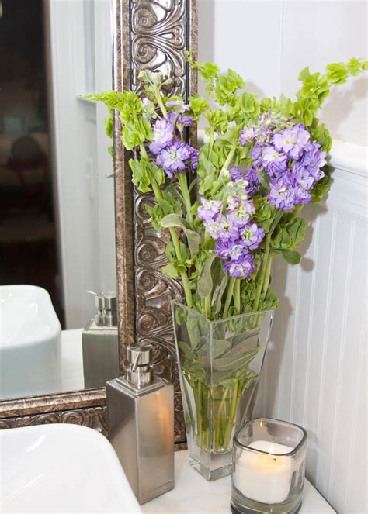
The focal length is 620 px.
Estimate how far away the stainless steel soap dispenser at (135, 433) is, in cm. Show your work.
Opposite edges: (141, 344), (140, 504)
Physical size ~ 22.3 cm
Size in pixels = sqrt((141 - 140)**2 + (504 - 344)**2) = 160 px
Depth = focal length * physical size / size in pixels = 620 * 22.3 / 160 = 86.4 cm
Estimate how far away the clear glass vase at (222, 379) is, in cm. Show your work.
Opposite edges: (229, 317), (210, 480)
Physical size ~ 23.6 cm
Size in pixels = sqrt((229 - 210)**2 + (480 - 317)**2) = 164 px
Depth = focal length * physical size / size in pixels = 620 * 23.6 / 164 = 89.2 cm
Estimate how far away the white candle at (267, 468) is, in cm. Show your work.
Opposite edges: (263, 440), (263, 503)
Physical size ~ 8.3 cm
Size in pixels = 503 - 440 = 63 px
Depth = focal length * physical size / size in pixels = 620 * 8.3 / 63 = 81.7 cm
